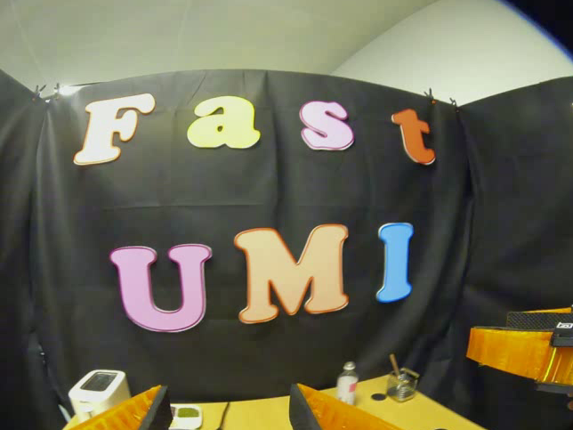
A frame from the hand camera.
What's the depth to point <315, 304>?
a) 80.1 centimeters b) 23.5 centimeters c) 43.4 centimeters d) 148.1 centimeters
a)
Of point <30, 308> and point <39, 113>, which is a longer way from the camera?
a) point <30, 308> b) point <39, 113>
b)
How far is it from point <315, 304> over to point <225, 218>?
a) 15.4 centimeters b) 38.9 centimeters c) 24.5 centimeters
b)
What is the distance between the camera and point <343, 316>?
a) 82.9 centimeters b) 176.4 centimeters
a)
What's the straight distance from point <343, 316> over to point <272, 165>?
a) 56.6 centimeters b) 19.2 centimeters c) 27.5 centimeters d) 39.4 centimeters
a)
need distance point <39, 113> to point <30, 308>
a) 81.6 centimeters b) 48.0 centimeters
a)
